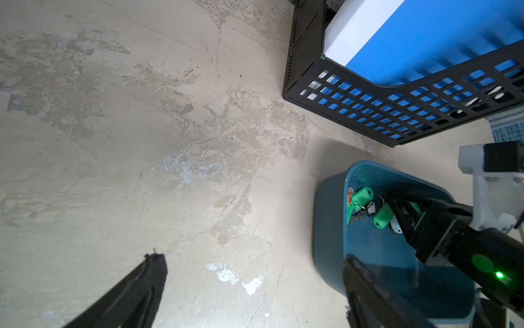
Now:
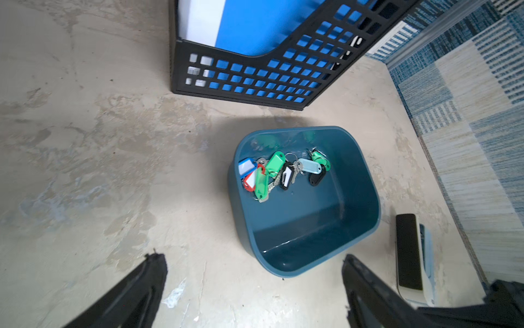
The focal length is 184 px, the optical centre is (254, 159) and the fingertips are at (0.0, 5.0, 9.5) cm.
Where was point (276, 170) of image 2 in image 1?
[360, 204]
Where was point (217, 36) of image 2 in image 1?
[351, 59]
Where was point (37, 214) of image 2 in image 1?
[173, 171]
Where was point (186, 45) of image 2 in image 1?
[325, 62]
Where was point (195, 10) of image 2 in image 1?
[345, 33]
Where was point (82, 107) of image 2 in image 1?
[217, 93]
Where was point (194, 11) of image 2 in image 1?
[343, 34]
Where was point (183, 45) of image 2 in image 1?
[322, 62]
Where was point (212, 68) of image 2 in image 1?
[333, 87]
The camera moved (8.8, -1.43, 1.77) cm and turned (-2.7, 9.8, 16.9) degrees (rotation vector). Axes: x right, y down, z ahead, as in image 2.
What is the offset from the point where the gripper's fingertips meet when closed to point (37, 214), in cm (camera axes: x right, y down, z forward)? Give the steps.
Match in image 1: (173, 171)
Lens distortion: small
With the camera's turn undone = (173, 171) rotated by (2.7, -9.8, -16.9) degrees = (140, 193)
Disparity in x = 140 - 37 = 103 px
Pixels from centre = 140 - 254 = -114 px
Depth = (focal length × move right - pixels from centre × move ahead) / disparity = (184 × 8.8 - (-114) × 1.77) / 103 = (1619.2 - (-201.78)) / 103 = 1820.98 / 103 = 17.7 cm
Right of the camera ≈ -21.0 cm
Down from the camera ≈ 5.0 cm
Offset = (right, down, depth) - fingertips = (-21.0, 5.0, 17.7) - (0.0, 5.0, 9.5) = (-21.0, 0.0, 8.2) cm
If I closed now, would that point be between the fingertips? no
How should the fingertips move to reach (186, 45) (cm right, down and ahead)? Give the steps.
Match in image 1: (325, 62)
Lens distortion: small
With the camera's turn undone = (325, 62) rotated by (2.7, -9.8, -16.9) degrees = (261, 43)
Disparity in x = 261 - 186 = 75 px
Pixels from centre = 261 - 254 = 7 px
Depth = (focal length × move right - pixels from centre × move ahead) / disparity = (184 × 8.8 - 7 × 1.77) / 75 = (1619.2 - 12.39) / 75 = 1606.81 / 75 = 21.4 cm
Right of the camera ≈ -7.8 cm
Down from the camera ≈ -12.4 cm
Offset = (right, down, depth) - fingertips = (-7.8, -12.4, 21.4) - (0.0, 5.0, 9.5) = (-7.8, -17.4, 11.9) cm
If I closed now, would that point be between the fingertips? no
